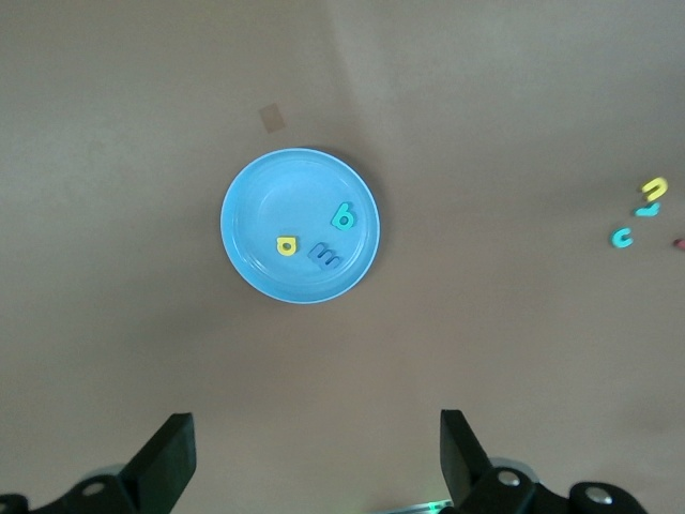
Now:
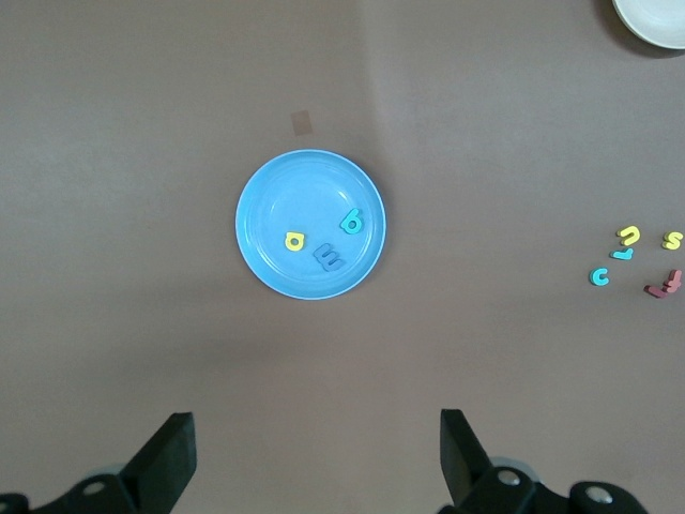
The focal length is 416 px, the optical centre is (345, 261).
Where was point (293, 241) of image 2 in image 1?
[285, 246]
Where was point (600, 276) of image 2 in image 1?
[623, 237]
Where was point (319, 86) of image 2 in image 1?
[284, 73]
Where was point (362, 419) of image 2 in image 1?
[382, 405]
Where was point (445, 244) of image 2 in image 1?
[447, 226]
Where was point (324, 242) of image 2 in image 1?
[318, 242]
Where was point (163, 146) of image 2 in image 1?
[133, 165]
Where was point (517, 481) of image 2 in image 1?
on the gripper
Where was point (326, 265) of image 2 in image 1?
[324, 264]
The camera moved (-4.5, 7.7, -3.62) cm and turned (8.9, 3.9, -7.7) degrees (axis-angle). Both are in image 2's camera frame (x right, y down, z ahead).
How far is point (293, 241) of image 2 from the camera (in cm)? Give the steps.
In image 1: (285, 246)
Lens distortion: small
Corrected for the turn = (285, 246) rotated by (-8.9, -3.9, 7.7) degrees = (254, 301)
Parallax in y = 301 - 241 = 60 px
Pixels from centre = 301 - 261 = 40 px
Depth = (focal length * move down - pixels from centre * move ahead) / parallax = (416 * 7.7 - 40 * (-3.62)) / 60 = (3203.2 - (-144.8)) / 60 = 3348 / 60 = 55.8 cm
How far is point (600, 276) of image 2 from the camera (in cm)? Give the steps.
In image 1: (623, 237)
Lens distortion: small
Corrected for the turn = (623, 237) rotated by (-8.9, -3.9, 7.7) degrees = (583, 336)
Parallax in y = 336 - 276 = 60 px
Pixels from centre = 336 - 261 = 75 px
Depth = (focal length * move down - pixels from centre * move ahead) / parallax = (416 * 7.7 - 75 * (-3.62)) / 60 = (3203.2 - (-271.5)) / 60 = 3474.7 / 60 = 57.9 cm
